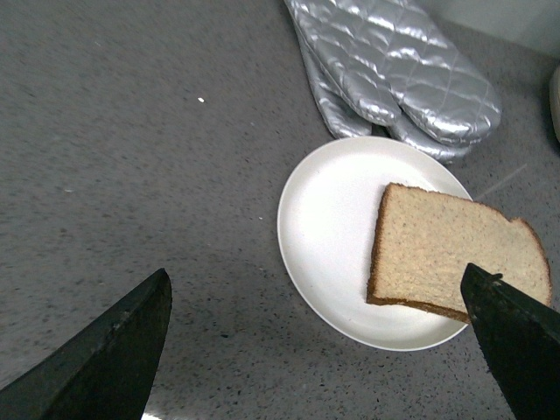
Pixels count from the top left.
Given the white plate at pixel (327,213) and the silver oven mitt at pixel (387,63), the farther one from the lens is the silver oven mitt.
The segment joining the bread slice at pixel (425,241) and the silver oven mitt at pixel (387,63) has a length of 0.19 m.
